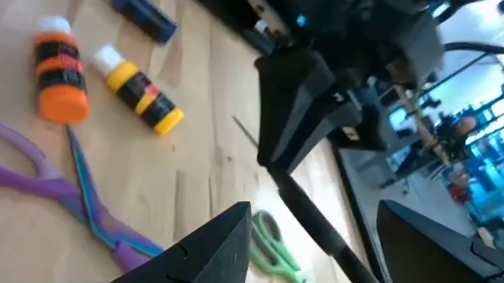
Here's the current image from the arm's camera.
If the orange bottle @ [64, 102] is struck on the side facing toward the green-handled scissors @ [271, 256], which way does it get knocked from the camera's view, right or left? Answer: left
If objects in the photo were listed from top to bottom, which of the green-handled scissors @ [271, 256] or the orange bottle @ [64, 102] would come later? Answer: the green-handled scissors
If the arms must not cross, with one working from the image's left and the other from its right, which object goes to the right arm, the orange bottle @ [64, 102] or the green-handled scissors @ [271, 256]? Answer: the green-handled scissors
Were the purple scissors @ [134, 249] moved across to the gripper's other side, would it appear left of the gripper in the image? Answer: no
